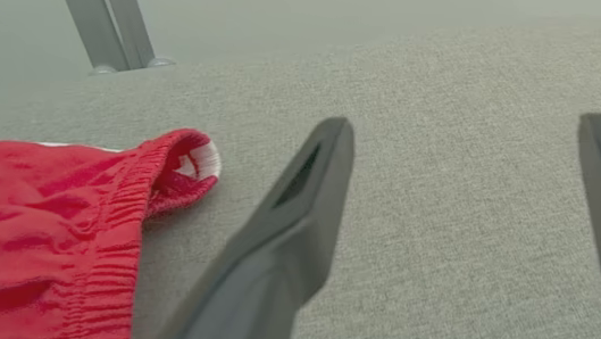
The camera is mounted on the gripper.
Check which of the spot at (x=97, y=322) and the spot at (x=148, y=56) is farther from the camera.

spot at (x=148, y=56)

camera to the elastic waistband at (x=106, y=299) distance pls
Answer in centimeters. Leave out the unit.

20.4

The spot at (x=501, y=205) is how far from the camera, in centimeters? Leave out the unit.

26.9

